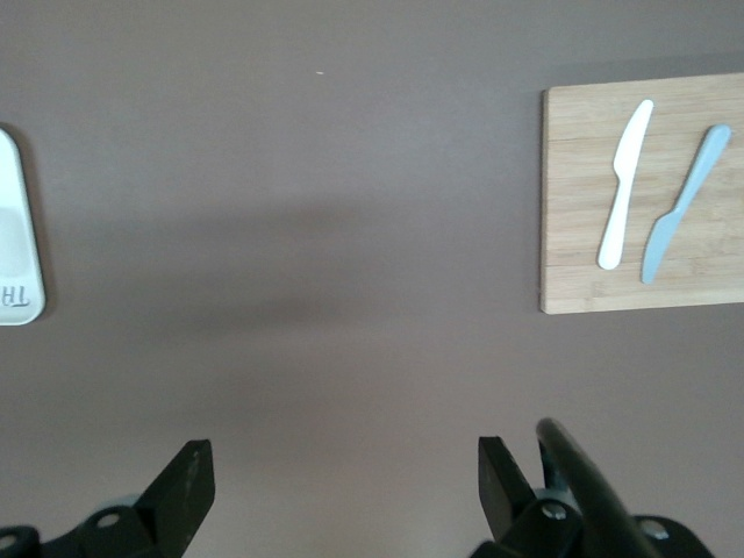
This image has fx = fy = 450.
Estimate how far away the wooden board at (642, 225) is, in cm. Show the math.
Real size ~ 23.8 cm
Endpoints: (642, 81), (642, 307)
Size in the image = 307 - 81 = 226 px
Depth = focal length * real size / size in the image = 450 * 23.8 / 226 = 47.4 cm
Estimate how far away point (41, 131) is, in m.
0.468
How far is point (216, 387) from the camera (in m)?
0.533
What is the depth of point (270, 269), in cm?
50.0
